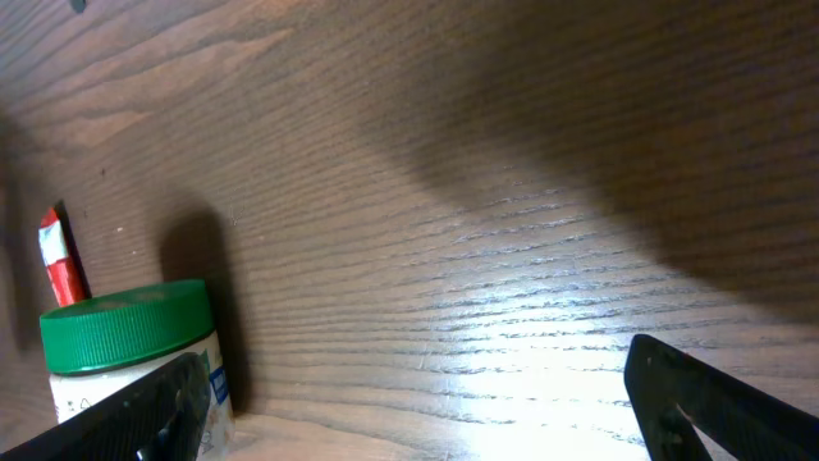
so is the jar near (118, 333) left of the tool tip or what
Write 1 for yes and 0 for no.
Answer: 1
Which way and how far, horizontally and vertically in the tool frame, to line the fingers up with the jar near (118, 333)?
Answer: left: 117 millimeters, down: 37 millimeters
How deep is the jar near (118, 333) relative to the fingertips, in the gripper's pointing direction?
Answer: 62 millimeters
